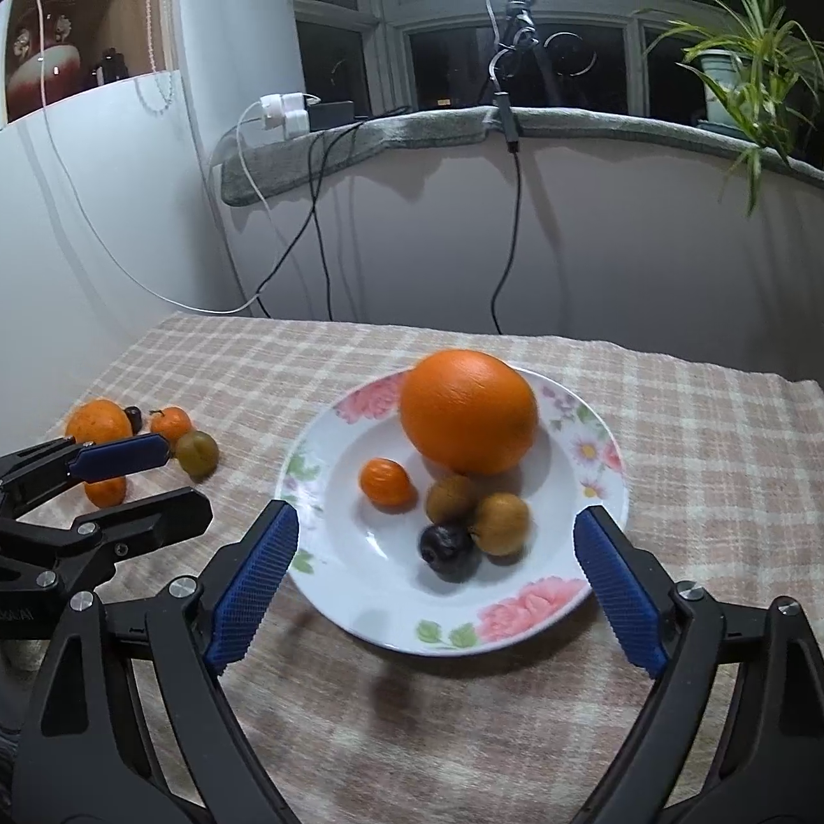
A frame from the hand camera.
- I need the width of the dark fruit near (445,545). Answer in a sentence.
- The physical width of the dark fruit near (445,545) comes out to 25 mm.
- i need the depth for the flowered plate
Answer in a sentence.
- Along the camera's viewing axis, the flowered plate is 175 mm out.
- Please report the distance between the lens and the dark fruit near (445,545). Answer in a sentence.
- The dark fruit near (445,545) lies at roughly 169 mm from the camera.
